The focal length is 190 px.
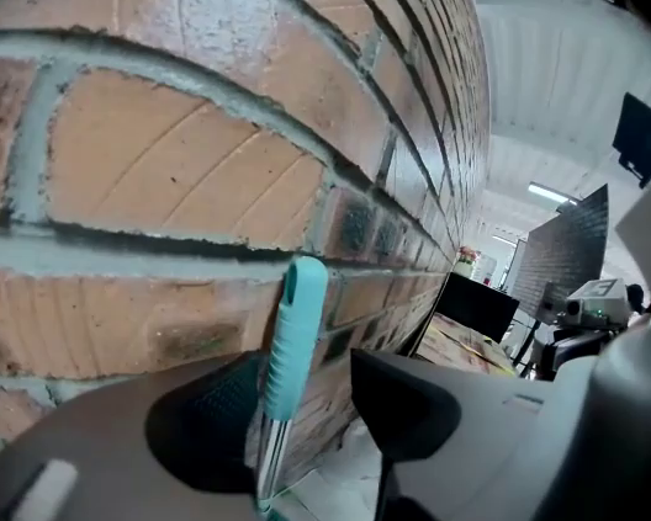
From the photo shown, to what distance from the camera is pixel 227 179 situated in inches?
2.35

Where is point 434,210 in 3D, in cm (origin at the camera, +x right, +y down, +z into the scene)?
(18.0, -8.2, 28.1)

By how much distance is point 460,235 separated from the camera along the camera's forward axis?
0.876 meters

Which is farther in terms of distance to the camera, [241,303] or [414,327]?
[414,327]

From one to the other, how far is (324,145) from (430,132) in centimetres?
17.5

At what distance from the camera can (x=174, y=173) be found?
0.046 m

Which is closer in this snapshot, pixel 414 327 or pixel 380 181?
pixel 380 181

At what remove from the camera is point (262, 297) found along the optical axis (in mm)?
92

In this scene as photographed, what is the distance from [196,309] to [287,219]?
0.192 feet

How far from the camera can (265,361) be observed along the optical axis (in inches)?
4.23

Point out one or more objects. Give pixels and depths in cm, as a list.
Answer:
- teal grip (294, 333): 10.1 cm

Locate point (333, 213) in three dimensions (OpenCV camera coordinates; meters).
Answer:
(0.005, -0.028, 0.109)

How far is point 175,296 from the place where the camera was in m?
0.059

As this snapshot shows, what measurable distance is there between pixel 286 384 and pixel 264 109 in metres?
0.136

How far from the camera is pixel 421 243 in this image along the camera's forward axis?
0.923ft

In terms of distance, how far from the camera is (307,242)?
0.102 m

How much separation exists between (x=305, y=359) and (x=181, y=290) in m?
0.079

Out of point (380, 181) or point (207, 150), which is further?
point (380, 181)
